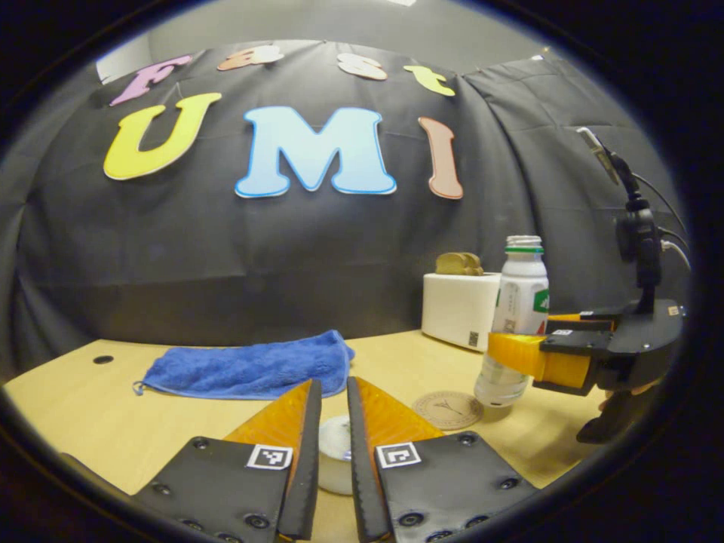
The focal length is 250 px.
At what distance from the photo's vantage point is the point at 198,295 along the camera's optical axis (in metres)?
0.510

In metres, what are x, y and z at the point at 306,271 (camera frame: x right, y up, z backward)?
(-0.137, -0.001, -0.593)

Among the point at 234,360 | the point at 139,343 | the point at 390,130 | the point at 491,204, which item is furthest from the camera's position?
the point at 491,204

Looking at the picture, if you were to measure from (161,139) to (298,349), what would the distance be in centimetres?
76.9

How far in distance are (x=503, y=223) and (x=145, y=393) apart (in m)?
1.065

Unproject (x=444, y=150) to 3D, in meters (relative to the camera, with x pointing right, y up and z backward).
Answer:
(0.297, 0.470, -0.710)

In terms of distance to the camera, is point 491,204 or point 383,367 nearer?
point 383,367

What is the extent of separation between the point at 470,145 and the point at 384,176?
17.48 inches

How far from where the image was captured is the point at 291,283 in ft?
1.916

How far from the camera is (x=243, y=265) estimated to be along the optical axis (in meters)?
0.544

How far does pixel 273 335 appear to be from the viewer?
1.894ft

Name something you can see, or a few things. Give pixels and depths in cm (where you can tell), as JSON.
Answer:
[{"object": "fluffy blue towel", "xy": [253, 366], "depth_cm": 37.3}, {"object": "table", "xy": [108, 422]}, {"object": "teapot lid", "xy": [334, 437]}]

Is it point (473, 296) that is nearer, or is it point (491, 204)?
point (473, 296)

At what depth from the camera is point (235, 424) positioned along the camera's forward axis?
232 mm

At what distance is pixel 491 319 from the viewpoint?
43.9 cm

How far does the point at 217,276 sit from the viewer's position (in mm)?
525

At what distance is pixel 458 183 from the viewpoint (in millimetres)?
715

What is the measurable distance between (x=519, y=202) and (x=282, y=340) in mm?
966
